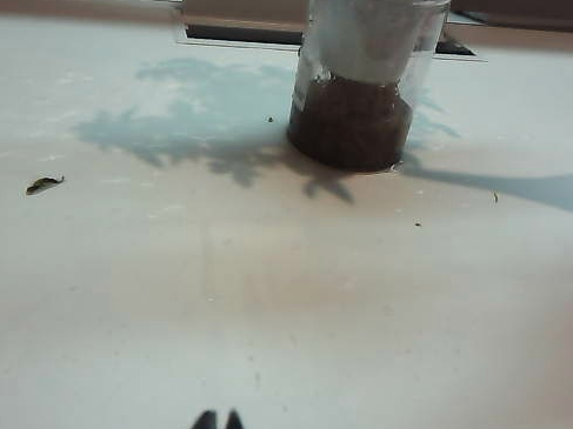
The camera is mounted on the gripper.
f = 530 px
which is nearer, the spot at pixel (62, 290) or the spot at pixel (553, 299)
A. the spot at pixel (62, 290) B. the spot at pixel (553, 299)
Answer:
A
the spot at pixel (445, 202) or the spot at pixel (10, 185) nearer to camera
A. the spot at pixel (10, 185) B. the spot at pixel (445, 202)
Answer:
A
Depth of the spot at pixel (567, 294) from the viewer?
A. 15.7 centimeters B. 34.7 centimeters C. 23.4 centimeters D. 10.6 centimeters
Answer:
B
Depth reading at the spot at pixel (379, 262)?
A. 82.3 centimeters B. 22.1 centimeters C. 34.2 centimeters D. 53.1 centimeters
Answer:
C
